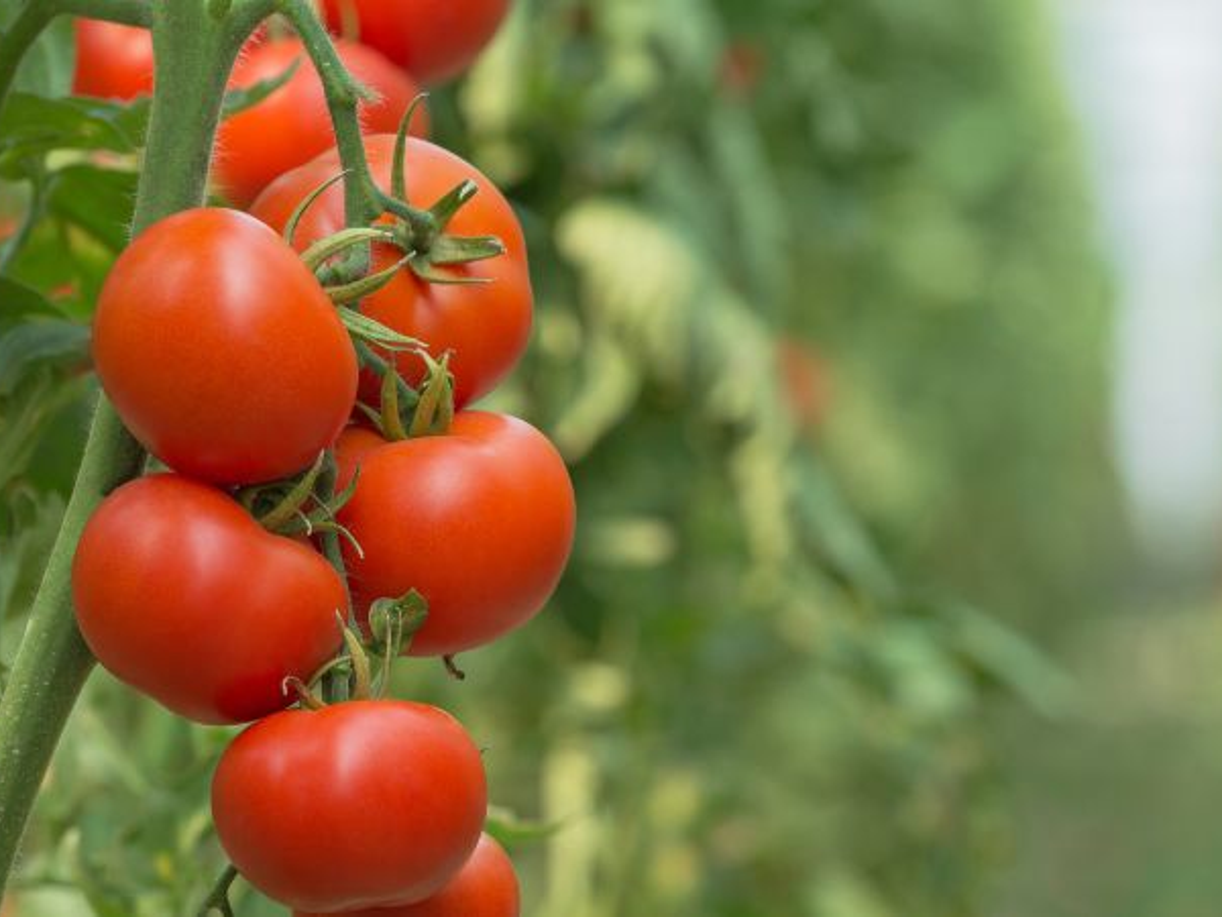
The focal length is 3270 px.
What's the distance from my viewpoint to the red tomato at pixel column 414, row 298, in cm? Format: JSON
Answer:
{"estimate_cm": 77.6}
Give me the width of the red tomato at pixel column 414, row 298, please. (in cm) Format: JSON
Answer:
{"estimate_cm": 6.8}
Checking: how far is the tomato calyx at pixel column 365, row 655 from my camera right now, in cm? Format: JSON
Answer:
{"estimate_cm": 76.0}
